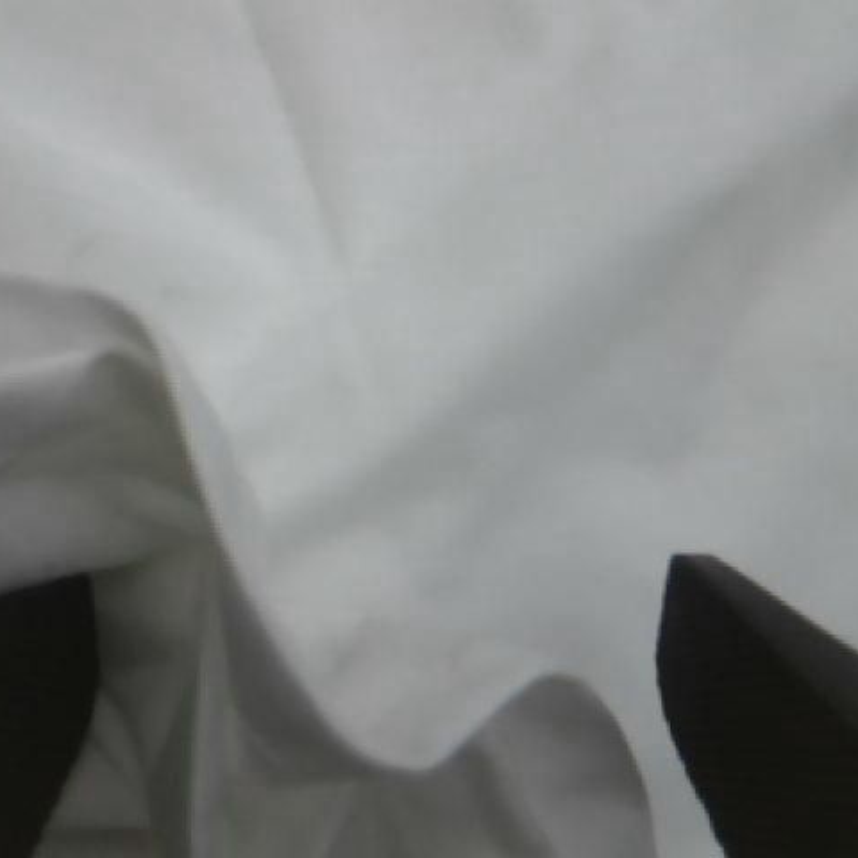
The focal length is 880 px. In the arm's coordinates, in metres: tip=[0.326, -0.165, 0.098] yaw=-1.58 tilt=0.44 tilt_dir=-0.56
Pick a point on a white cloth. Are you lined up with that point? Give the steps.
White cloth: pixel (529, 299)
Where the gripper would land: (359, 593)
Error right in the picture ≈ 0.030 m
Error up in the picture ≈ 0.044 m
Picture right, in the arm's axes = (cos(yaw), sin(yaw)) = (cos(-1.58), sin(-1.58)) = (-0.009, -1.000)
Picture up, in the arm's axes = (-sin(yaw), cos(yaw)) = (1.000, -0.009)
Move = error right × picture right + error up × picture up = 0.030 × (-0.009, -1.000) + 0.044 × (1.000, -0.009) = (0.044, -0.030) m
New position = tip + move = (0.326, -0.165) + (0.044, -0.030) = (0.370, -0.195) m
Distance to move = √(0.044² + (-0.030)²) = 0.053 m
Lined up (within 0.02 m)? 0.053 ≥ 0.02, so no
